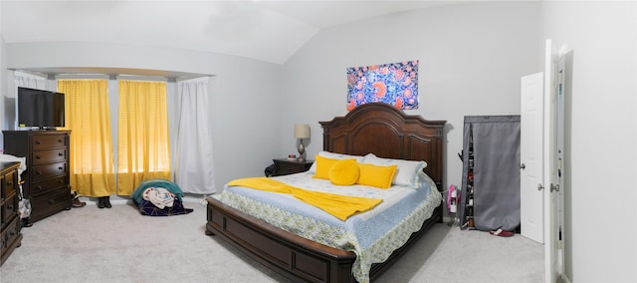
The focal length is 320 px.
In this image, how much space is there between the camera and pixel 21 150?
3.79m

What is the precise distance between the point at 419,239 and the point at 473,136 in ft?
4.40

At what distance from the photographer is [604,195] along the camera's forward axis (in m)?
1.63

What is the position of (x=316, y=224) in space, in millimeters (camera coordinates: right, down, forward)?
(-18, 611, 2367)

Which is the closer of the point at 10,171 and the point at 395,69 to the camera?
the point at 10,171

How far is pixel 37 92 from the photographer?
13.1 ft

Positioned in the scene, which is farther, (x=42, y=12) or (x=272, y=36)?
(x=272, y=36)

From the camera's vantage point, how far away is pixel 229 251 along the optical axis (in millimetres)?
3053

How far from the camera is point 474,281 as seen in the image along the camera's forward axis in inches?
97.1

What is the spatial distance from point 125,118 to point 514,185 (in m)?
5.36

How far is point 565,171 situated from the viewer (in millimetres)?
2383

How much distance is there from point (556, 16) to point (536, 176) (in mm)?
1567

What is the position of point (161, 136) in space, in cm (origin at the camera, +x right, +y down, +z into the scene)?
(-252, -9, 517)

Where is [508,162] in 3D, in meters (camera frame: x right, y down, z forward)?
(2.09, 0.24, 3.56)

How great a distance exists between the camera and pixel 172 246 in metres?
3.16

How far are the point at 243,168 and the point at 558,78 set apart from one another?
4278 mm

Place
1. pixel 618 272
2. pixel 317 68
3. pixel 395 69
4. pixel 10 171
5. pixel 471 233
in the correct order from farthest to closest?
pixel 317 68 > pixel 395 69 > pixel 471 233 > pixel 10 171 > pixel 618 272

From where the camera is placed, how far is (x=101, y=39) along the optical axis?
4266 millimetres

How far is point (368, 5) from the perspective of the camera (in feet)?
13.4

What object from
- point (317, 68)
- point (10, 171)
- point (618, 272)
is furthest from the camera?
point (317, 68)

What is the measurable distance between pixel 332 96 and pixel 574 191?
131 inches

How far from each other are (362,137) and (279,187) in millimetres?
1751

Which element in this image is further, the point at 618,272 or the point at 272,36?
the point at 272,36
